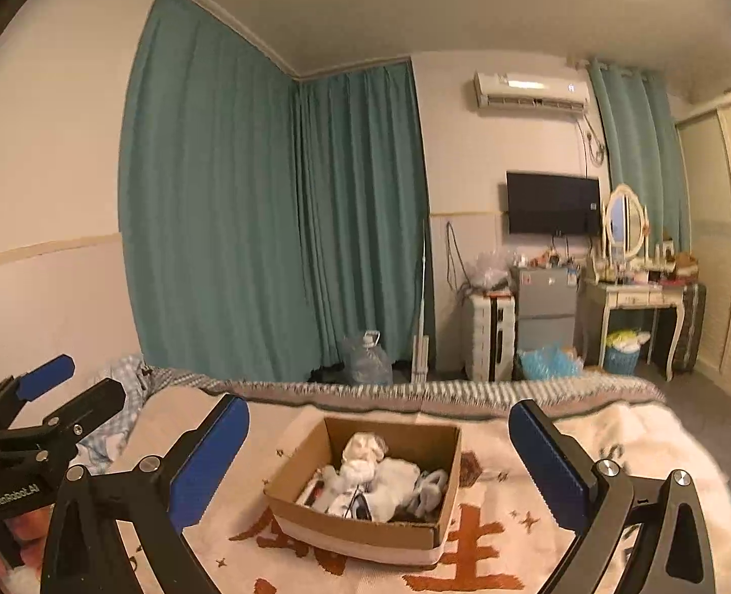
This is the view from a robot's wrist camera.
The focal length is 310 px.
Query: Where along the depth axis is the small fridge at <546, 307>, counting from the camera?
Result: ~164.1 cm.
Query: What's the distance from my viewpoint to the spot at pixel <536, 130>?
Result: ~177.1 cm.
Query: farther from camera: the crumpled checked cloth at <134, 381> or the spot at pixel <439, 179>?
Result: The spot at pixel <439, 179>.
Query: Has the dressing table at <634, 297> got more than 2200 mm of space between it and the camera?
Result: No.
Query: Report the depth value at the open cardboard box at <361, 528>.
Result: ~26.6 cm.
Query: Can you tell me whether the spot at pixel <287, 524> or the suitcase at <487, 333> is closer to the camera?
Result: The spot at pixel <287, 524>.
